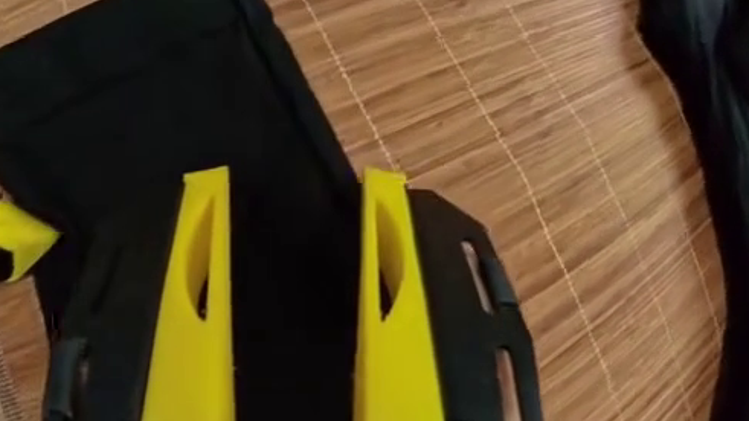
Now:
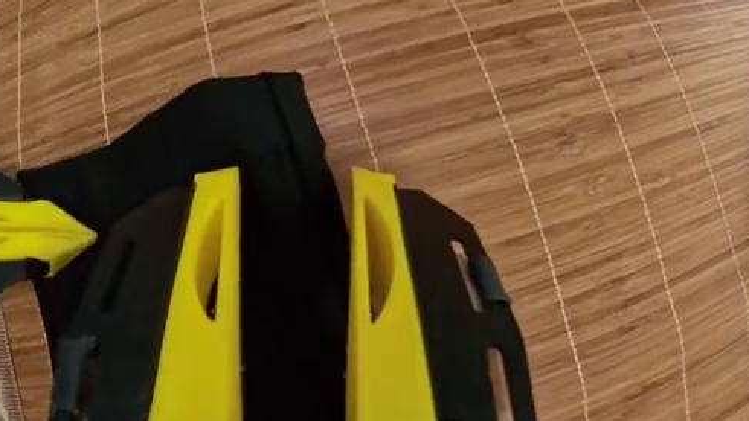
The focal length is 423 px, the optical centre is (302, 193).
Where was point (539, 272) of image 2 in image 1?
[462, 95]
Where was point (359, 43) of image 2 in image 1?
out of view
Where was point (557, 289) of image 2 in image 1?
[479, 107]
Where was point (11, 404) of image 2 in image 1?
out of view
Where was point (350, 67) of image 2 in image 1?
out of view
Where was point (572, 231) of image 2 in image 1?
[480, 64]
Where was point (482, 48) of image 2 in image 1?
out of view
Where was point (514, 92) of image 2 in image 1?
out of view
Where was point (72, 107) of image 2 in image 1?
[31, 19]
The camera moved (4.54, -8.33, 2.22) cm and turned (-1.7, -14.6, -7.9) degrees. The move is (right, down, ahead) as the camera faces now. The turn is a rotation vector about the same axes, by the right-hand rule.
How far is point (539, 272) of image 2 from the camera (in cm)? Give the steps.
Same point in image 1: (462, 95)
Lens distortion: too large to triangulate
Depth by eye ≈ 17.9 cm
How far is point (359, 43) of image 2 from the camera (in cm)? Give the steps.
Same point in image 1: out of view, so can't triangulate
Depth by eye ≈ 20.9 cm
